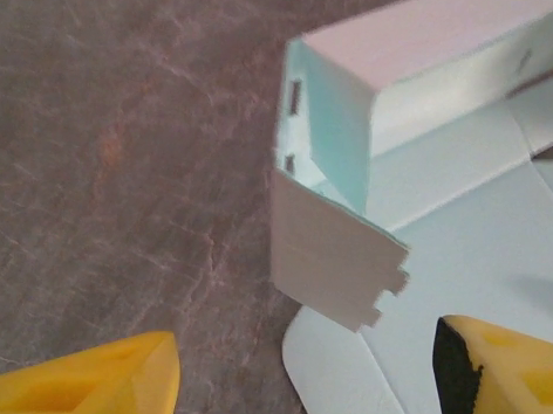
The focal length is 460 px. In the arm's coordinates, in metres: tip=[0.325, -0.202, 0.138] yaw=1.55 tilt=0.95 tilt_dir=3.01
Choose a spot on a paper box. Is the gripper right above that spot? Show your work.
Paper box: pixel (417, 215)
Where the gripper would land: (266, 381)
Gap right in the image: about 0.079 m
Gap up in the image: about 0.082 m
Image right, in the arm's axes = (cos(yaw), sin(yaw)) = (cos(1.55), sin(1.55)) = (0.021, 1.000)
Image up, in the arm's axes = (-sin(yaw), cos(yaw)) = (-1.000, 0.021)
Move = gap right * image right + gap up * image up = 0.079 * (0.021, 1.000) + 0.082 * (-1.000, 0.021) = (-0.080, 0.081) m
Target = tip + move = (0.325, -0.202) + (-0.080, 0.081) = (0.245, -0.121) m
Distance to move = sqrt((-0.080)^2 + 0.081^2) = 0.114 m
Lined up (within 0.02 m)? 0.114 >= 0.02, so no
